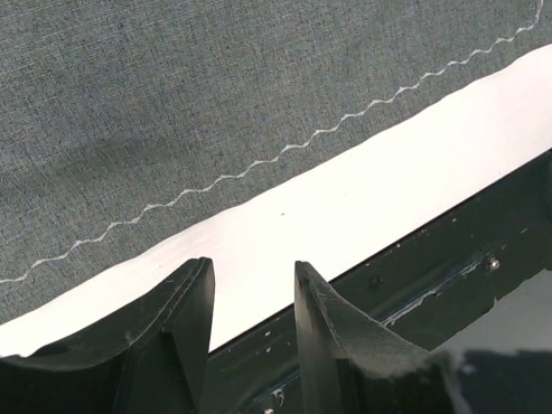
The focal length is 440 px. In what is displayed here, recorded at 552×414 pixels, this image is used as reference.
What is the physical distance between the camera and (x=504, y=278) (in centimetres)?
42.0

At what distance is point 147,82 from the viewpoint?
225mm

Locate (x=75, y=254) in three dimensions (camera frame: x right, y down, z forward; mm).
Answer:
(-111, 26, 238)

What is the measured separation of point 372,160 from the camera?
307 mm

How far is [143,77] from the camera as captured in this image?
224mm

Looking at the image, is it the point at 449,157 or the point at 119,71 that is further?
the point at 449,157

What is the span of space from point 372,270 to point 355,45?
167 mm

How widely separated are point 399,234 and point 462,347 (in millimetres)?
172

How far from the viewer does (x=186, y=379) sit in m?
0.101

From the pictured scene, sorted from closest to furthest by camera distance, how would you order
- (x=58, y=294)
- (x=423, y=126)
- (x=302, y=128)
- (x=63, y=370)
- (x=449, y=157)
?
(x=63, y=370) → (x=58, y=294) → (x=302, y=128) → (x=423, y=126) → (x=449, y=157)

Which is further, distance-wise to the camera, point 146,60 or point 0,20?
point 146,60

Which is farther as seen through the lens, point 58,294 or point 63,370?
point 58,294

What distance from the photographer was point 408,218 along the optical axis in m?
0.341

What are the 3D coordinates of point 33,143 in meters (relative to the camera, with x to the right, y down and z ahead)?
(-0.118, -0.031, 0.210)

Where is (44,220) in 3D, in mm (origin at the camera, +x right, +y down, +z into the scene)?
(-121, 7, 225)

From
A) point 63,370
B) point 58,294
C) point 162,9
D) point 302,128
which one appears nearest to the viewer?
point 63,370

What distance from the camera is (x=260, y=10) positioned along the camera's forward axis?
0.239 meters

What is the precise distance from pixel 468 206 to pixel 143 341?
13.55 inches

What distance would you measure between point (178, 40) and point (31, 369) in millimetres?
212

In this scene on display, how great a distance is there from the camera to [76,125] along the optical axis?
0.710ft

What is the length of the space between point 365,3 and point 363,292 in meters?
0.207

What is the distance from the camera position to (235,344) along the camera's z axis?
1.017 ft

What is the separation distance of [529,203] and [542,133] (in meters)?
0.063
